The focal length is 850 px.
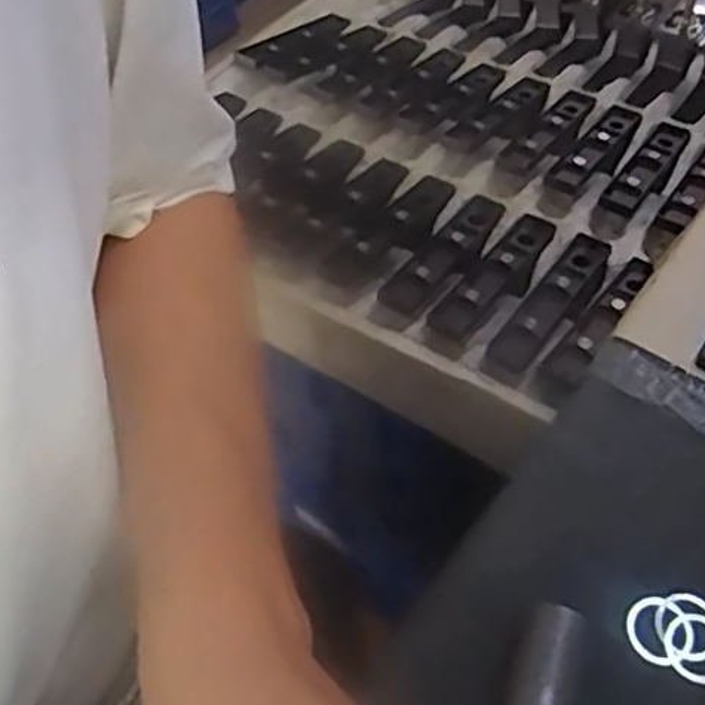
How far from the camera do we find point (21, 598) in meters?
0.313

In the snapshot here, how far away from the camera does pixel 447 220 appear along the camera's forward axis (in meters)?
0.697

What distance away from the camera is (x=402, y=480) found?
772 millimetres

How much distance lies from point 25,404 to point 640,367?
0.903ft

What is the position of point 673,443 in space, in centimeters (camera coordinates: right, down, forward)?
(14.7, 4.0, 38.4)

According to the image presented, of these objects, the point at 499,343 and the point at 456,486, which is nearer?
the point at 499,343

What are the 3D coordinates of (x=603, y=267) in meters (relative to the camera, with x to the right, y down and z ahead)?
(0.199, -0.068, 0.654)

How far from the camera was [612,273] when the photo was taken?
0.652 meters

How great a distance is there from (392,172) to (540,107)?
17.3 cm

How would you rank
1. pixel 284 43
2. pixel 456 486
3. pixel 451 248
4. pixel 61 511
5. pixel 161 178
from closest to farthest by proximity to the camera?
pixel 61 511, pixel 161 178, pixel 451 248, pixel 456 486, pixel 284 43

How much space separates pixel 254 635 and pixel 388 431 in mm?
512

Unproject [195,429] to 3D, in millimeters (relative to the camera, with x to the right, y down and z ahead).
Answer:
(-55, 26, 314)

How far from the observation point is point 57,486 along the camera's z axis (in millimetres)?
299

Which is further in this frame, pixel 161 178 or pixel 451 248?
pixel 451 248

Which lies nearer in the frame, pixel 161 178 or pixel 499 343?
pixel 161 178

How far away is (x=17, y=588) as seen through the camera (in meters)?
0.310

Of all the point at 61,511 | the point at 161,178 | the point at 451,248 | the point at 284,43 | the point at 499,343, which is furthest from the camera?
the point at 284,43

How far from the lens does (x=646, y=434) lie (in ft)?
1.270

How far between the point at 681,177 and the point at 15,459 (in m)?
0.616

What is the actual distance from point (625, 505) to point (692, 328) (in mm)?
106

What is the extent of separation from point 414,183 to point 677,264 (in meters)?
0.320

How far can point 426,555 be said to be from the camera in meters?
0.764

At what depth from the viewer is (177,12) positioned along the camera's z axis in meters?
0.311
